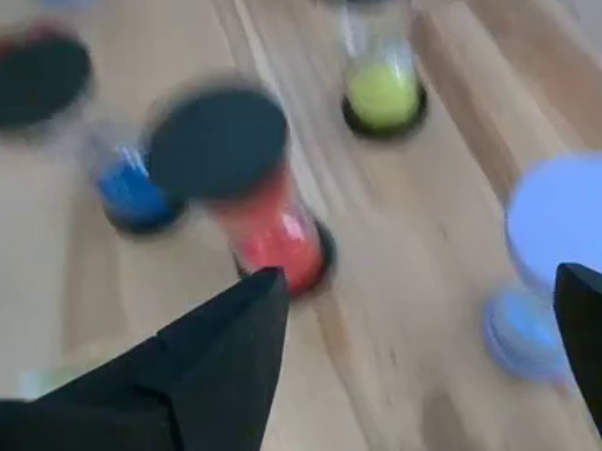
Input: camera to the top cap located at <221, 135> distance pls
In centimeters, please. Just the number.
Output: 16.9
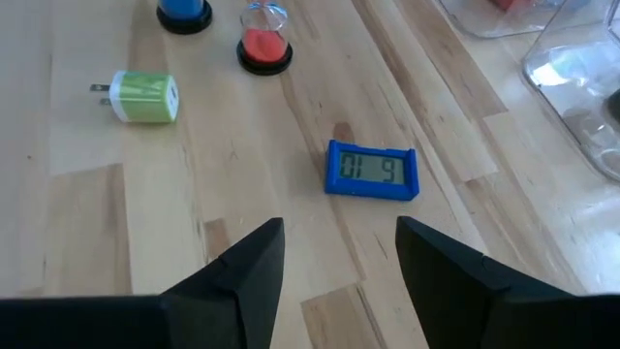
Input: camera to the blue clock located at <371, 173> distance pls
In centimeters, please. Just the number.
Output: 21.5
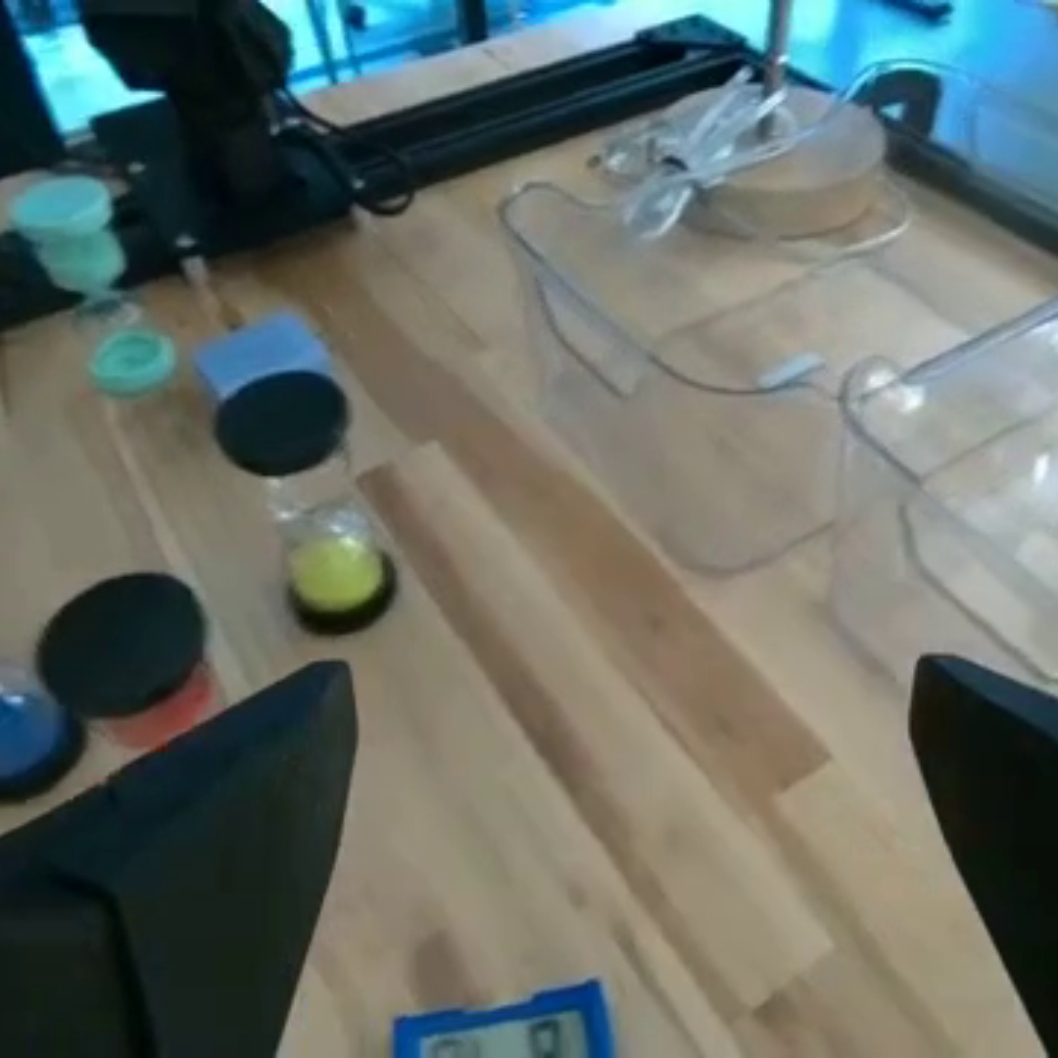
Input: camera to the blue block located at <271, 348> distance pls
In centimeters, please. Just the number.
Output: 47.2
